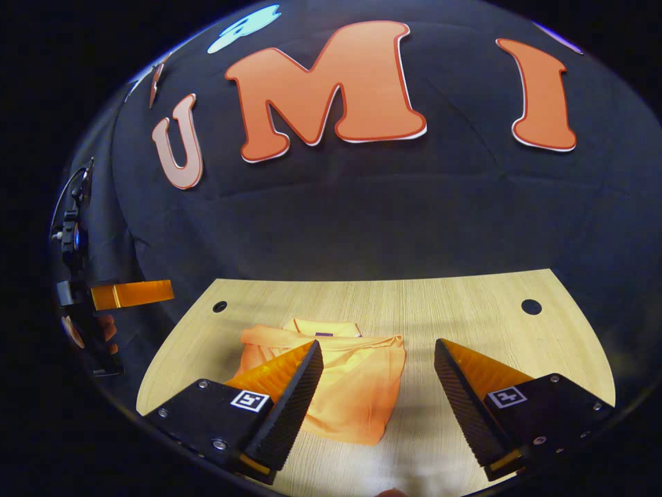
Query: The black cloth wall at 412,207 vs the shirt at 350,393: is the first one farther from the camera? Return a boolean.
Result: True
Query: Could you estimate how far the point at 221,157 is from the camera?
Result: Roughly 418 millimeters
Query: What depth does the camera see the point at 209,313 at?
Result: Roughly 563 millimeters
